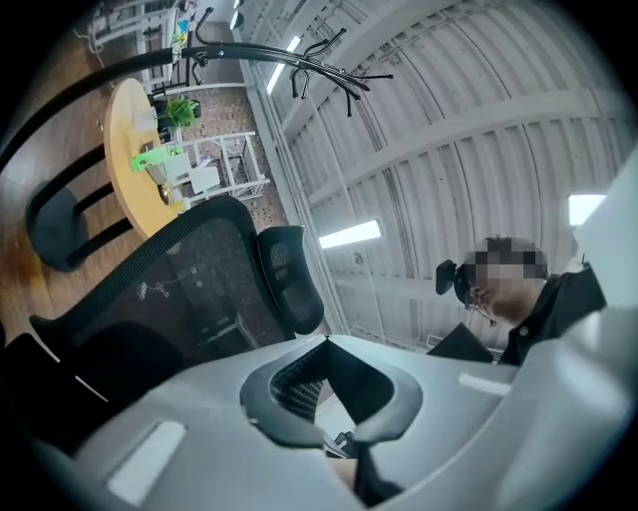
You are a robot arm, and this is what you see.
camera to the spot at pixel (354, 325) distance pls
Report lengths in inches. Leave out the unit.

125.7

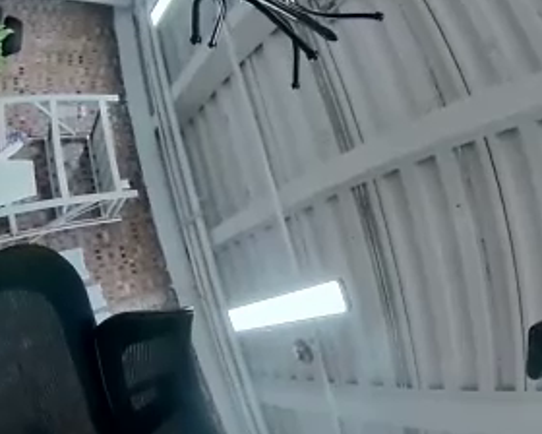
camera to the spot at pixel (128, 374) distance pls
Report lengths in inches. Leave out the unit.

11.0

